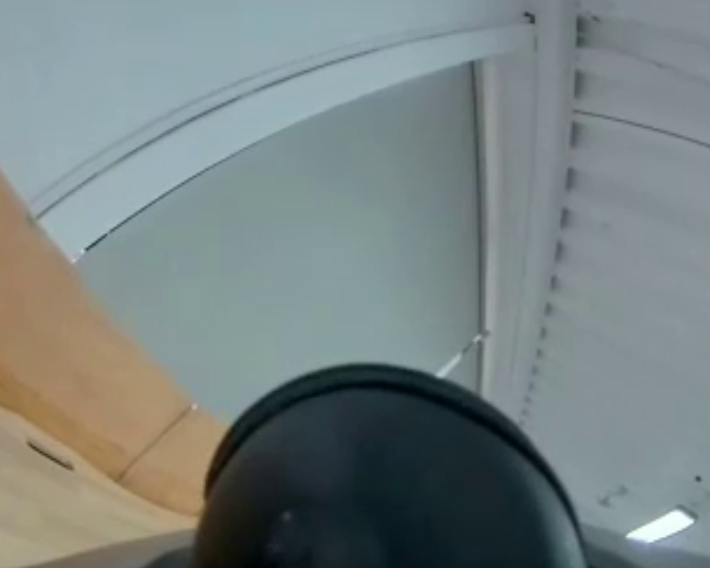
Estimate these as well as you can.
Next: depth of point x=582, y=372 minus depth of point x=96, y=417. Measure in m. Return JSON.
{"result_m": 1.65}

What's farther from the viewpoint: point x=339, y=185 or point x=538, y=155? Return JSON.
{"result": "point x=538, y=155"}

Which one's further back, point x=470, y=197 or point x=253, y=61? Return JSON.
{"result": "point x=470, y=197"}

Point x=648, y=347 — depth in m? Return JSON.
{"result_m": 1.71}

